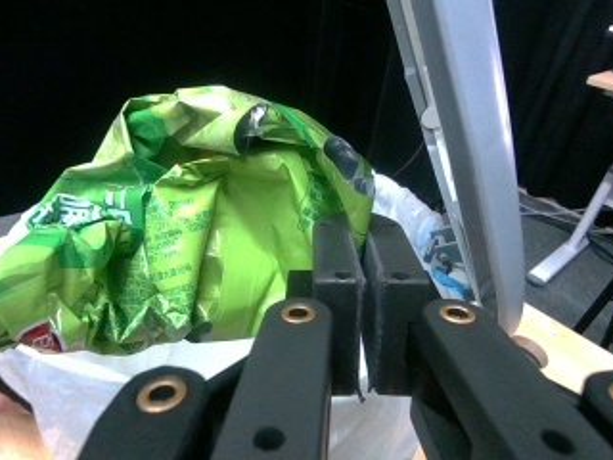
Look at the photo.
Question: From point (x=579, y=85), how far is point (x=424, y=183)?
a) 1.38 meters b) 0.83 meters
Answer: b) 0.83 meters

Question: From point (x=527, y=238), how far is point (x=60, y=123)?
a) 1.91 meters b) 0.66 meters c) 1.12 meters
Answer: a) 1.91 meters

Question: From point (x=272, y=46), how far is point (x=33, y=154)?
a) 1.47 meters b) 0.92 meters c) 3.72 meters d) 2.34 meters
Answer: b) 0.92 meters

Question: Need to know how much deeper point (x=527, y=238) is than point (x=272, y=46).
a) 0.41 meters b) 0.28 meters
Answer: b) 0.28 meters

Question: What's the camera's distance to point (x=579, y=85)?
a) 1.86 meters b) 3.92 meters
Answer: a) 1.86 meters

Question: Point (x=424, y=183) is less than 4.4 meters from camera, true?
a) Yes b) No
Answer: a) Yes

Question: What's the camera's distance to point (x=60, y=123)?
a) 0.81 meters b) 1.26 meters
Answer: b) 1.26 meters

